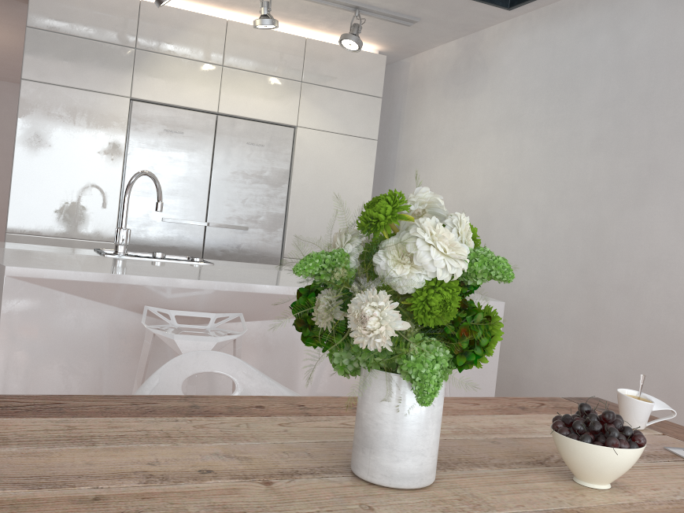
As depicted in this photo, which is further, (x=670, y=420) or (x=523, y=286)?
(x=523, y=286)

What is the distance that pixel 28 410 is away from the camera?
1203mm

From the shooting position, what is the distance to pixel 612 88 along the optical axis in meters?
3.44

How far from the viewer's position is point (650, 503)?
3.59 feet

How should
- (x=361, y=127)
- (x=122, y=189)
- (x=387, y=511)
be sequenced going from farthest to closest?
1. (x=361, y=127)
2. (x=122, y=189)
3. (x=387, y=511)

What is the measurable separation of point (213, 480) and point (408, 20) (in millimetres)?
3877

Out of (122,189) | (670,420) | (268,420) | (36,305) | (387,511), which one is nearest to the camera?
(387,511)

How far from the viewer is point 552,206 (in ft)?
12.3

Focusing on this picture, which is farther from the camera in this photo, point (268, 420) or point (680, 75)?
point (680, 75)

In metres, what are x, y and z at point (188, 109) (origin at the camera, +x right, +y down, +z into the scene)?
(-1.01, -0.97, 4.56)

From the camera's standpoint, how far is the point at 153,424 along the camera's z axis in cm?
120

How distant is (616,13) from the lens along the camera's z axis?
3.46 meters

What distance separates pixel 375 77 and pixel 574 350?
2502mm

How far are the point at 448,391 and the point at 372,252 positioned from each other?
6.22ft

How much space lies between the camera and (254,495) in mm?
938

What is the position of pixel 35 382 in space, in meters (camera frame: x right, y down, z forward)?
(-1.09, 0.45, 2.45)

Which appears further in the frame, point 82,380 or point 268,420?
point 82,380

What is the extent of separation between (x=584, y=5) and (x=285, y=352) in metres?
2.40

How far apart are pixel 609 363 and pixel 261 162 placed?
2558 millimetres

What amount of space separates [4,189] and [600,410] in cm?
803

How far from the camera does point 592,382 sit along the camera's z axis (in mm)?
3410

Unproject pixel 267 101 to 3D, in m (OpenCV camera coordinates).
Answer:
(-0.51, -1.06, 4.71)

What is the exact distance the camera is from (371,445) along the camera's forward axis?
103 cm
